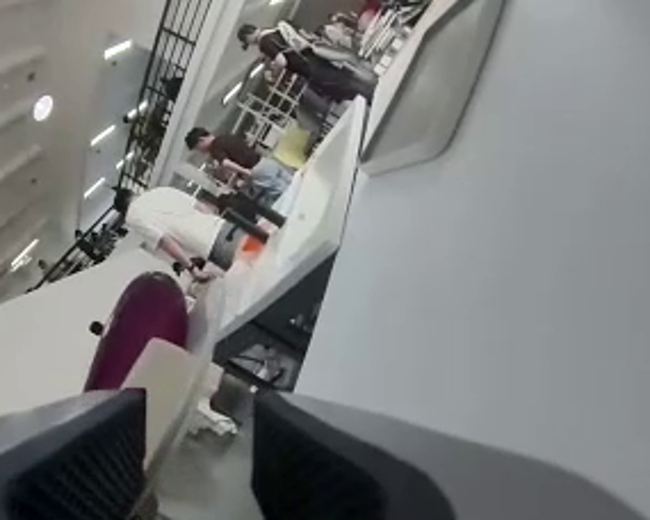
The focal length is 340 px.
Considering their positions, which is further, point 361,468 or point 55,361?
point 55,361

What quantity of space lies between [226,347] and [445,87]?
2.969 ft

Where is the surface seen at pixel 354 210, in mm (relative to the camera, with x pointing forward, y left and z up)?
(704, -60, 96)

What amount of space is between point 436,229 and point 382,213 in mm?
166

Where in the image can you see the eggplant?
[140,325]

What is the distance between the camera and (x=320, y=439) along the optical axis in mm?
79

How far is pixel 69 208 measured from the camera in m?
5.577

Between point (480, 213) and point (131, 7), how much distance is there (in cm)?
610.2

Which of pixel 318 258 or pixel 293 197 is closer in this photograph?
pixel 318 258

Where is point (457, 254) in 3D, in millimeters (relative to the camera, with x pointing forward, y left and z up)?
(375, -138, 5)

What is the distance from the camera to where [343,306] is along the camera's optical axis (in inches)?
20.91

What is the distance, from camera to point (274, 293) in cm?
79.5

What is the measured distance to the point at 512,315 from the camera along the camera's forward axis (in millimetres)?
279

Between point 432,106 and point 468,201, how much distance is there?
255mm

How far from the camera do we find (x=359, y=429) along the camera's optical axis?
0.085 metres

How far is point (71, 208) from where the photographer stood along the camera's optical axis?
559.6 centimetres

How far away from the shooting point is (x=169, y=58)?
4.706 metres

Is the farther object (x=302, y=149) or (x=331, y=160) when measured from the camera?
(x=302, y=149)
